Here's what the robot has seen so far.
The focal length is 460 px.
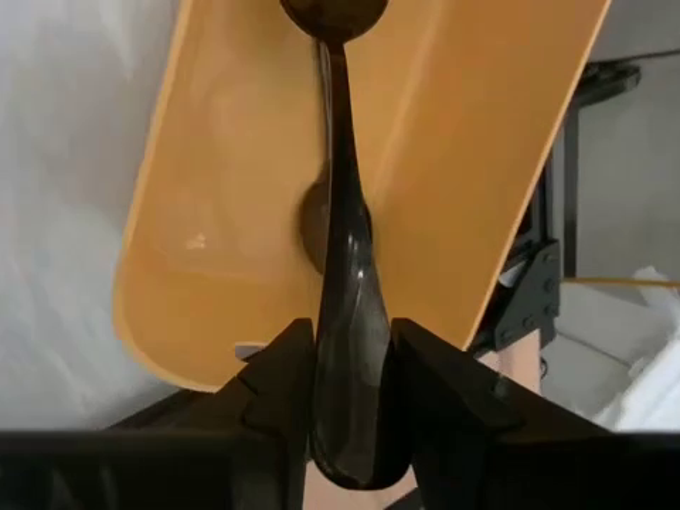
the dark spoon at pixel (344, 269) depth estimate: 3.5 inches
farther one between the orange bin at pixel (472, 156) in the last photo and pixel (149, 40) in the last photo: The orange bin at pixel (472, 156) in the last photo
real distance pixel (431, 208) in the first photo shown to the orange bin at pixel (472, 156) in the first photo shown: 1.1 inches
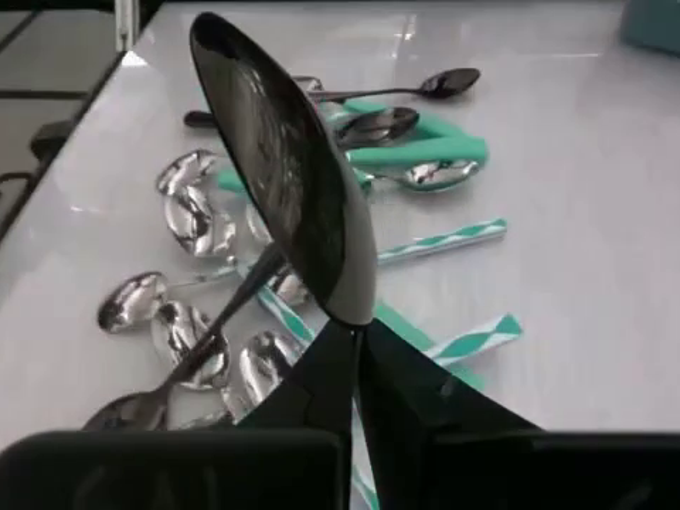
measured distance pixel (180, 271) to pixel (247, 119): 9.0 inches
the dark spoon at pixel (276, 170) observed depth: 3.6 inches
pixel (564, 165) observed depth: 14.3 inches
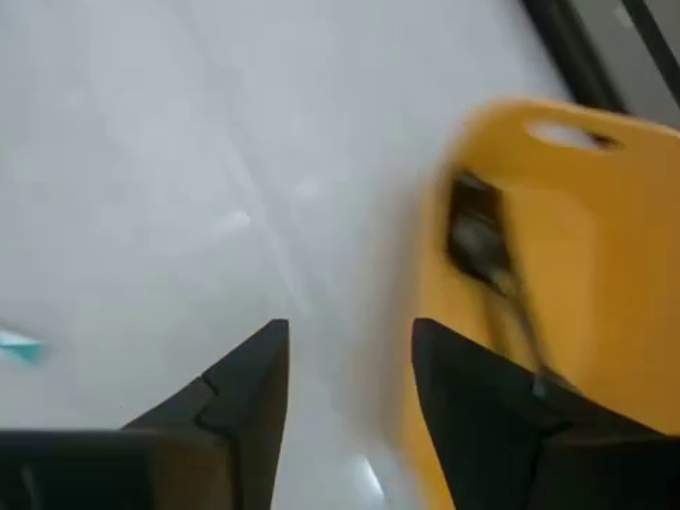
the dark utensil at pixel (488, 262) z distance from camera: 11.0 inches
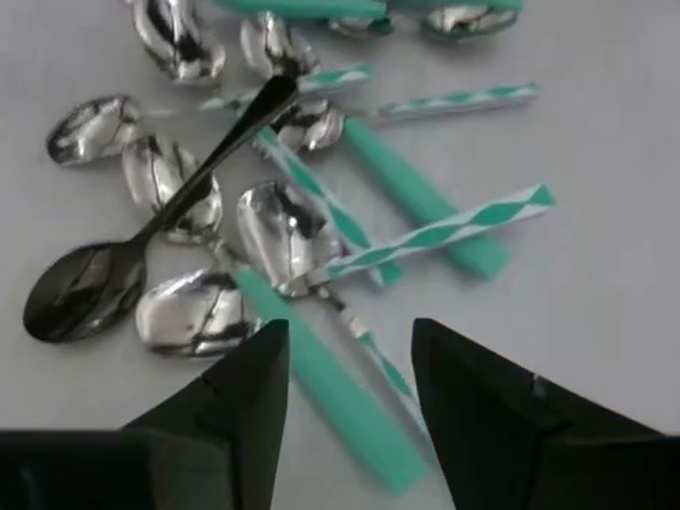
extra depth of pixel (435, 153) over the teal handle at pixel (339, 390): 3.0 inches
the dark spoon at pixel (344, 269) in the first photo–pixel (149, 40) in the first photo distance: 5.4 inches
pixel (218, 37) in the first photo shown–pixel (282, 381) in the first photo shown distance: 6.1 inches
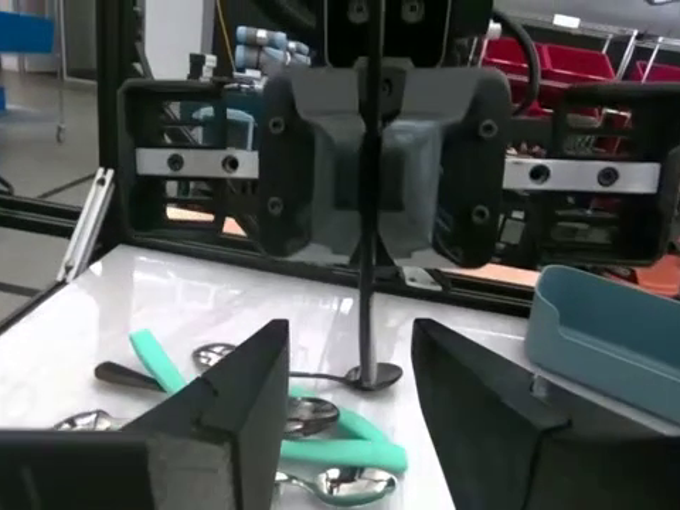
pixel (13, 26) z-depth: 128.9 inches
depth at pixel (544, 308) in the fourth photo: 8.9 inches
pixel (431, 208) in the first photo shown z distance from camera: 8.3 inches
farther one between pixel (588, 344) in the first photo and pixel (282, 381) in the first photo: Pixel (588, 344) in the first photo
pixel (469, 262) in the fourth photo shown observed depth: 8.6 inches
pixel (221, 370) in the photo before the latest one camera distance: 3.0 inches
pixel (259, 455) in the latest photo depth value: 2.8 inches
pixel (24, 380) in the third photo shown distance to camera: 8.9 inches
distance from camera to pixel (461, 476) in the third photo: 3.2 inches
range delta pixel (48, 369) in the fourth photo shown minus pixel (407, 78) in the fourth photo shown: -3.9 inches
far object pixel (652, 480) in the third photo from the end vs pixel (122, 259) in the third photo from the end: Pixel (122, 259) in the third photo from the end
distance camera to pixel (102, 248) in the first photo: 7.2 inches
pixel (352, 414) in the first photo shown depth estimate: 3.2 inches
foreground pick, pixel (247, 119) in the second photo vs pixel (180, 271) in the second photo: Pixel (247, 119) in the second photo
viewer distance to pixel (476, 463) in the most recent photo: 3.0 inches
